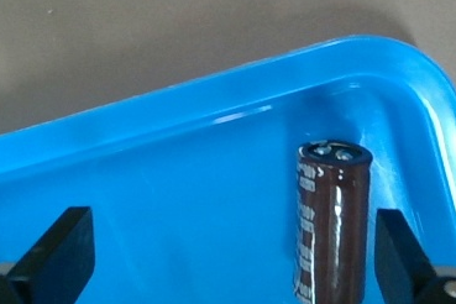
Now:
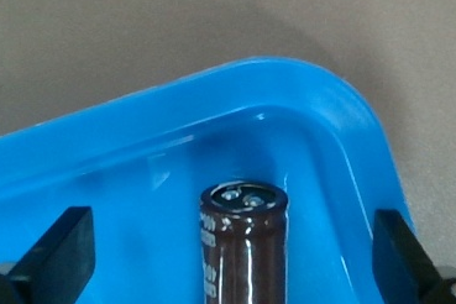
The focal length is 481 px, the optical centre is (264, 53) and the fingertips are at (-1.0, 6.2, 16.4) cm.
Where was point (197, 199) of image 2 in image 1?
[295, 151]
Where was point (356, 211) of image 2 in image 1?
[432, 169]
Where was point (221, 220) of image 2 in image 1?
[317, 170]
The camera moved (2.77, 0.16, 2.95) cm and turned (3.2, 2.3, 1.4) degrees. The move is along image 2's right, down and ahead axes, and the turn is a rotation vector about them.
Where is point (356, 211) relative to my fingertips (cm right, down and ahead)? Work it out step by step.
In image 1: (432, 169)
Lens distortion: small
With the camera's turn undone = (432, 169) rotated by (-3.2, -2.3, -1.4) degrees = (416, 192)
Disparity in x = 416 - 356 = 60 px
Pixels from centre = 416 - 264 = 152 px
Depth = (focal length * move right - pixels from centre * move ahead) / disparity = (481 * 2.77 - 152 * 2.95) / 60 = (1332.37 - 448.4) / 60 = 883.97 / 60 = 14.7 cm
Right of the camera = (x - centre x) * depth / focal length = (356 - 264) * 14.7 / 481 = 2.8 cm
Down from the camera = (y - centre y) * depth / focal length = (211 - 53) * 14.7 / 481 = 4.8 cm
Offset = (right, down, depth) - fingertips = (2.8, 4.8, 14.7) - (-1.0, 6.2, 16.4) = (3.8, -1.4, -1.7) cm
Between the fingers? maybe
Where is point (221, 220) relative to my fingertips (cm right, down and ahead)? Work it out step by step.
In image 1: (317, 170)
Lens distortion: small
With the camera's turn undone = (317, 170) rotated by (-3.2, -2.3, -1.4) degrees = (301, 197)
Disparity in x = 301 - 221 = 80 px
Pixels from centre = 301 - 264 = 37 px
Depth = (focal length * move right - pixels from centre * move ahead) / disparity = (481 * 2.77 - 37 * 2.95) / 80 = (1332.37 - 109.15) / 80 = 1223.22 / 80 = 15.3 cm
Right of the camera = (x - centre x) * depth / focal length = (221 - 264) * 15.3 / 481 = -1.4 cm
Down from the camera = (y - centre y) * depth / focal length = (220 - 53) * 15.3 / 481 = 5.3 cm
Offset = (right, down, depth) - fingertips = (-1.4, 5.3, 15.3) - (-1.0, 6.2, 16.4) = (-0.4, -0.9, -1.1) cm
Between the fingers? maybe
